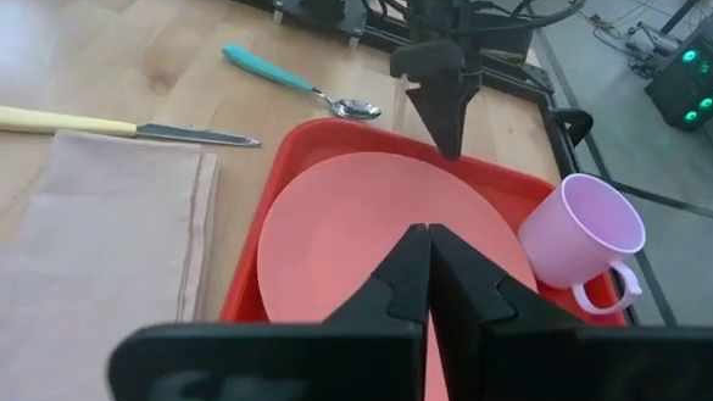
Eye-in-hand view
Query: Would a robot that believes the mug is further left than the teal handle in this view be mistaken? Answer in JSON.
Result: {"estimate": "yes"}
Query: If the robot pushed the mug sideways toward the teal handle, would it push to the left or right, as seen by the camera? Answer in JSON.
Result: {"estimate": "left"}
